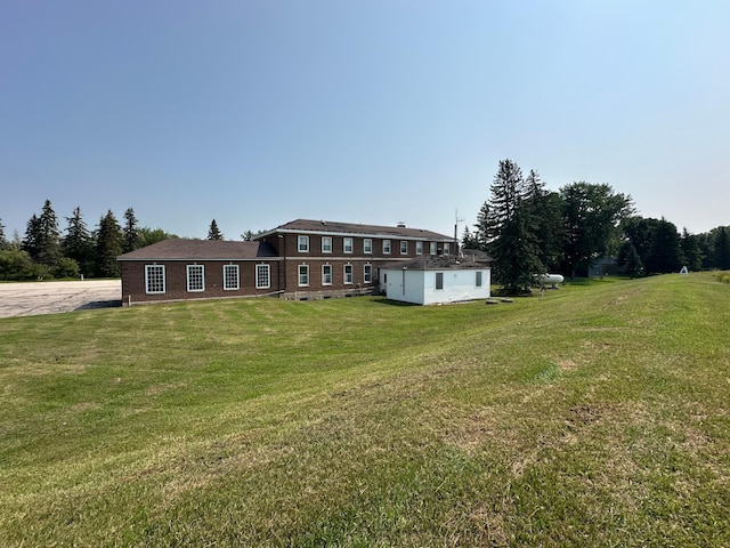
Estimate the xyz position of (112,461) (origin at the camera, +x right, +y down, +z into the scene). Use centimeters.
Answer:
(-316, 235, 425)

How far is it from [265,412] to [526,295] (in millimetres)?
30333

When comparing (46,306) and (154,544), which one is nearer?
(154,544)

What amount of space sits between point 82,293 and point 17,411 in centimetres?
3107

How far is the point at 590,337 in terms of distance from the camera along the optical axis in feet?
22.2

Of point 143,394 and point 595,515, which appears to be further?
point 143,394

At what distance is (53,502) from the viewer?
3.19 m

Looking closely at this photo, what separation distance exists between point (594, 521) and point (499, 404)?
5.86 feet

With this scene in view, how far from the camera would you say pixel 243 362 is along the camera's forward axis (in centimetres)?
1042

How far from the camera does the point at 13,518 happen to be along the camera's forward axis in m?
2.99

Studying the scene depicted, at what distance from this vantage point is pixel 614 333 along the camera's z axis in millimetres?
6824

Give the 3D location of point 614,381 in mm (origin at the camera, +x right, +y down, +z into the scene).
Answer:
(3262, 1411, 4438)

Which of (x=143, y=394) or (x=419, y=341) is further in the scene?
(x=419, y=341)

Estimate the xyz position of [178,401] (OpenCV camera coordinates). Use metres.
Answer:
(-4.12, 2.81, 7.50)

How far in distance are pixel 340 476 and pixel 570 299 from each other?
18414 millimetres

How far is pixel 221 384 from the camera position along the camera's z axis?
854 cm

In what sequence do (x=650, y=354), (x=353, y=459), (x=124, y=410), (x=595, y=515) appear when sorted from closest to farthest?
(x=595, y=515)
(x=353, y=459)
(x=650, y=354)
(x=124, y=410)

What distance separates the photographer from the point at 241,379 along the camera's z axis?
29.0 ft

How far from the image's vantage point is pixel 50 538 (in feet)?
8.70

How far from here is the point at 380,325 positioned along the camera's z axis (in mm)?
16281

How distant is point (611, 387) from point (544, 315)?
343 inches

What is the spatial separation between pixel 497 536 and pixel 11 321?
23.3 m

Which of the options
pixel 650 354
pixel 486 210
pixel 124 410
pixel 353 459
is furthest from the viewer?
pixel 486 210
